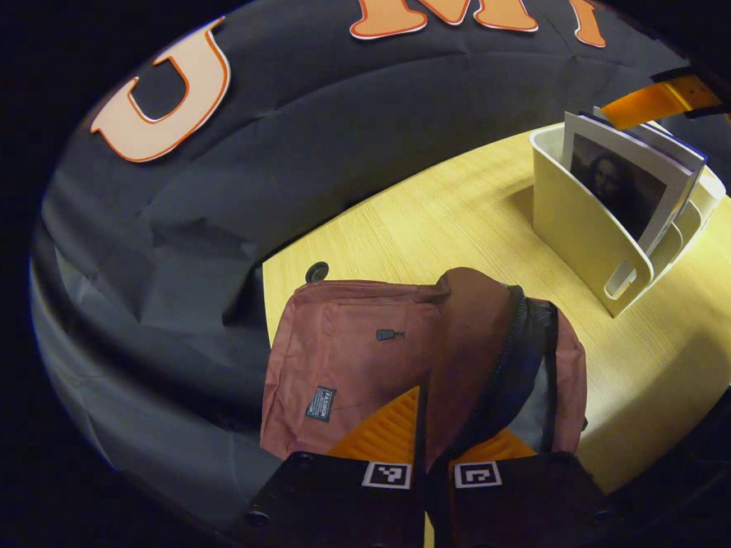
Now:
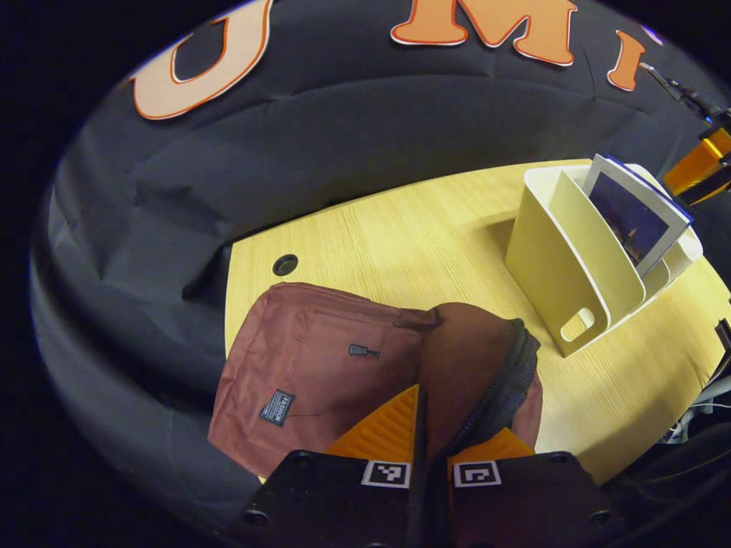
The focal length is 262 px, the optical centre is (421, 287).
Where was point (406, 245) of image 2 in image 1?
[432, 230]
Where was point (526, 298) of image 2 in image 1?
[563, 261]
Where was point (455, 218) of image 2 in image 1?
[474, 195]
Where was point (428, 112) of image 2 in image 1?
[416, 98]
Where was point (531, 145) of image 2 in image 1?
[529, 111]
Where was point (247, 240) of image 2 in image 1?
[276, 256]
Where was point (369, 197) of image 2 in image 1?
[384, 192]
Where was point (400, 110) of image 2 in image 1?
[388, 101]
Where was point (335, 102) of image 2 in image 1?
[322, 107]
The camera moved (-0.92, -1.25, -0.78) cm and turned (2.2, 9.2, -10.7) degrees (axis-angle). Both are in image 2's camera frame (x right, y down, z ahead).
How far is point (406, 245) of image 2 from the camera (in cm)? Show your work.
Same point in image 1: (432, 230)
Lens distortion: too large to triangulate
Depth by eye ≈ 48.8 cm
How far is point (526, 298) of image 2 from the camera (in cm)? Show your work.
Same point in image 1: (563, 261)
Lens distortion: too large to triangulate
Depth by eye ≈ 41.4 cm
